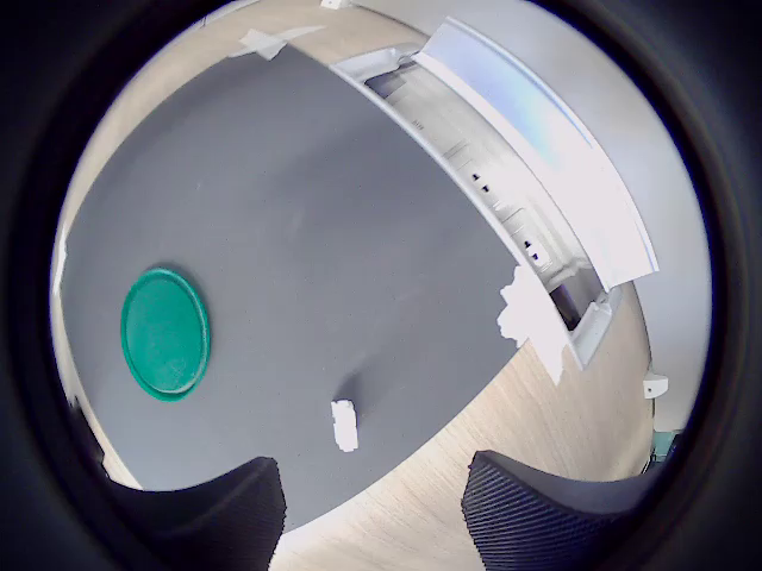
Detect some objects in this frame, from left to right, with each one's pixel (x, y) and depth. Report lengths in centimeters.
green round plate: [166, 342], 16.5 cm
gray mat: [350, 288], 19.9 cm
white tape: [526, 315], 22.4 cm

